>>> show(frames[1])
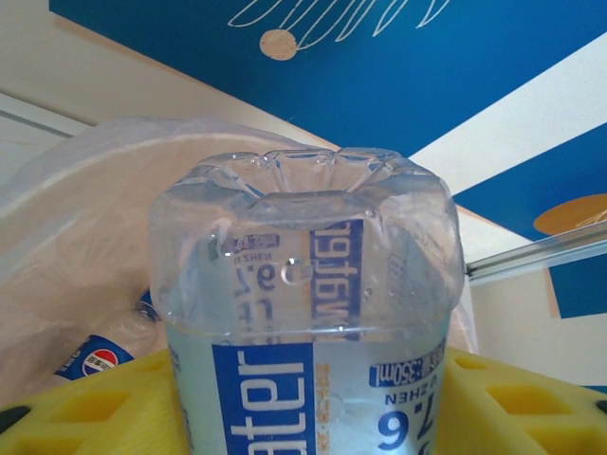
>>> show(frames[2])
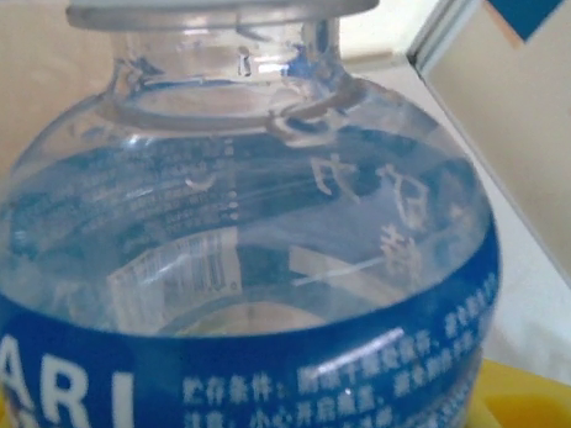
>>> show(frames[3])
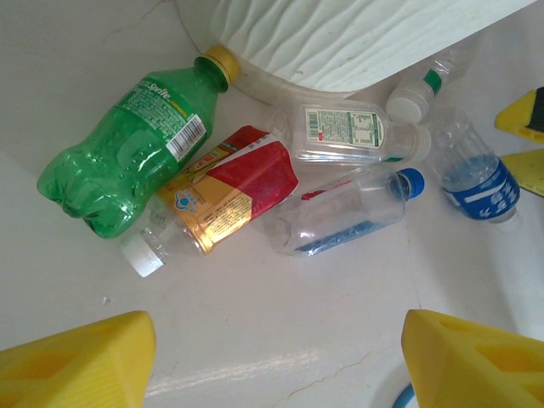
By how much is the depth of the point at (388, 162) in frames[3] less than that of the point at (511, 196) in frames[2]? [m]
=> 0.450 m
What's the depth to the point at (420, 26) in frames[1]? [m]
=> roughly 0.328 m
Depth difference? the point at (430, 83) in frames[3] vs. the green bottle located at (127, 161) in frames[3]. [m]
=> roughly 0.128 m
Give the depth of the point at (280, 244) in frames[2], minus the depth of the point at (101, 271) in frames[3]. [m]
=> -0.186 m
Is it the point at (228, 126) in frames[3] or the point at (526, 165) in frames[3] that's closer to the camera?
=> the point at (228, 126) in frames[3]
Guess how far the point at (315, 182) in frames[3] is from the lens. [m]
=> roughly 0.320 m
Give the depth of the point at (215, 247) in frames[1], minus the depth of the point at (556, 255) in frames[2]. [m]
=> -0.690 m
